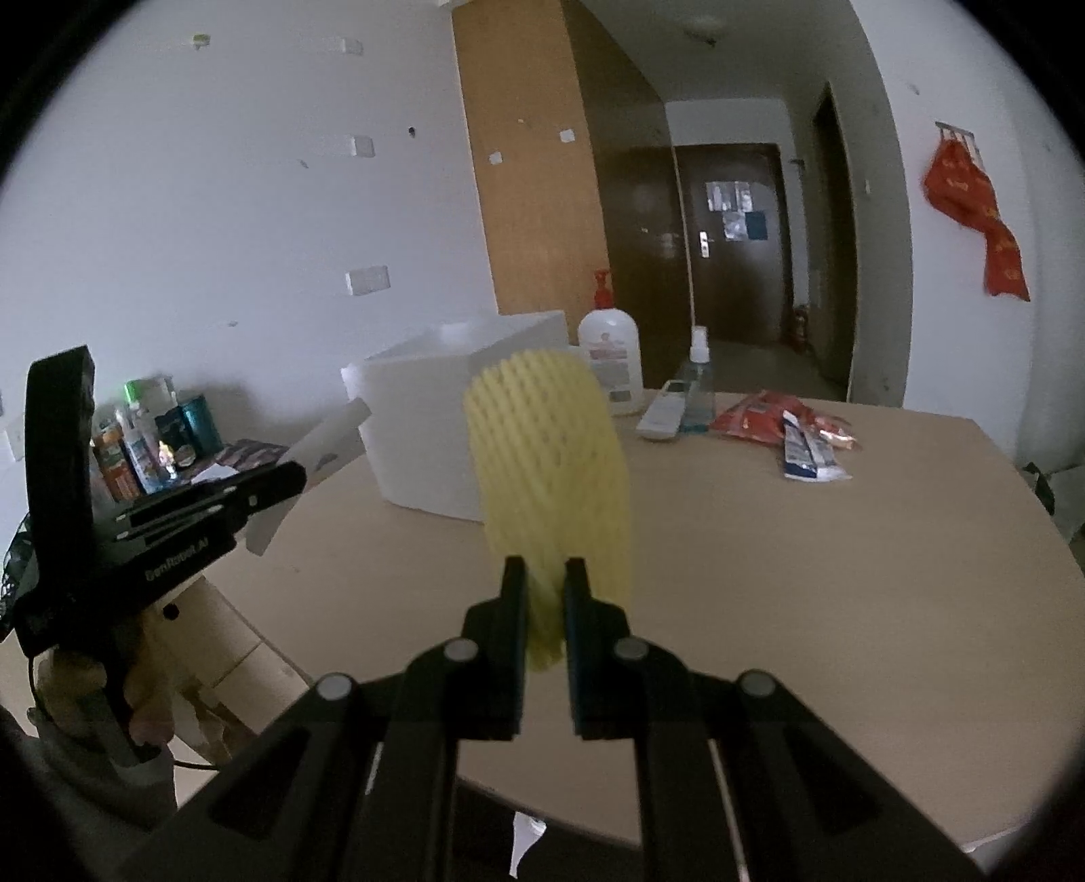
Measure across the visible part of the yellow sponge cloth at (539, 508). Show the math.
Actual span ≈ 4.6 cm
Edge pixels: (485, 518), (628, 493)
Span in pixels = √((628 - 485)² + (518 - 493)²) = 145 px
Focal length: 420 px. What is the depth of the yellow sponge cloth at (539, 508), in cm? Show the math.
Distance from the camera = focal length · actual span / span in pixels = 420 · 4.6 / 145 = 13.3 cm
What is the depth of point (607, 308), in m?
0.51
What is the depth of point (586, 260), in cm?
164.2
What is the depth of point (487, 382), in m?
0.15
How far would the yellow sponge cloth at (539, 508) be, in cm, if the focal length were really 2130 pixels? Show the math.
Distance from the camera = focal length · actual span / span in pixels = 2130 · 4.6 / 145 = 67.6 cm
